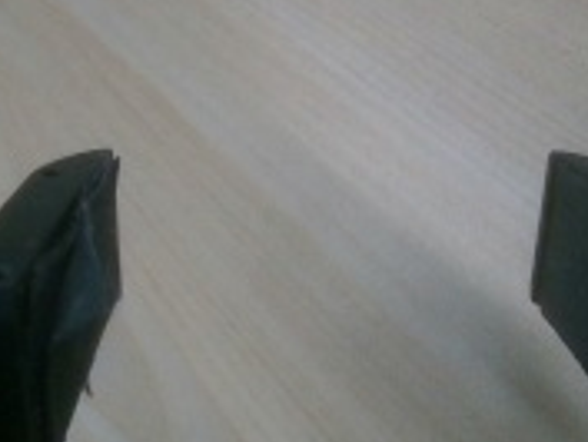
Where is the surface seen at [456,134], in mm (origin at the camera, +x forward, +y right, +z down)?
(150, 33, -18)

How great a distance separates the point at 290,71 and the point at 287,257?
0.045 metres

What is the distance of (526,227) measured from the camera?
0.459 ft

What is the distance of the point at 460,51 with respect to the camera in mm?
156

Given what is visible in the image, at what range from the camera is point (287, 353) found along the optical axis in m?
0.141

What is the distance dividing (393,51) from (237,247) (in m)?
0.056

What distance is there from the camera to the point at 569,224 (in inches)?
3.67

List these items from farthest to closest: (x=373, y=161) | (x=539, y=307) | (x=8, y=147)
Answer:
1. (x=8, y=147)
2. (x=373, y=161)
3. (x=539, y=307)

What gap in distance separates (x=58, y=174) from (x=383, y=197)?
0.075 metres

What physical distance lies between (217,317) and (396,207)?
4.2cm

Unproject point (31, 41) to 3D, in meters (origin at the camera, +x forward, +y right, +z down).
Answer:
(0.185, -0.070, -0.048)

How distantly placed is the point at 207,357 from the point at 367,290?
0.034m

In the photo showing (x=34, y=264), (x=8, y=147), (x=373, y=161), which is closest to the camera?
(x=34, y=264)

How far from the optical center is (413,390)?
13.4cm

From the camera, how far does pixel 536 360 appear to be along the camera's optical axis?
131 millimetres

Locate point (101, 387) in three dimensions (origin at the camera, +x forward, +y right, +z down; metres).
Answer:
(0.147, -0.039, 0.033)

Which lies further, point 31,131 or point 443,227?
point 31,131

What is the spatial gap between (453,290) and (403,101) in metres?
0.042

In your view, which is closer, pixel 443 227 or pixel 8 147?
pixel 443 227

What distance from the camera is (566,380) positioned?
0.129 metres

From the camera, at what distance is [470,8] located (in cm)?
16.0

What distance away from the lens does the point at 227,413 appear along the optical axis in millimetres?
140

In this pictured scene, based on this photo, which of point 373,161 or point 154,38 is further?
point 154,38
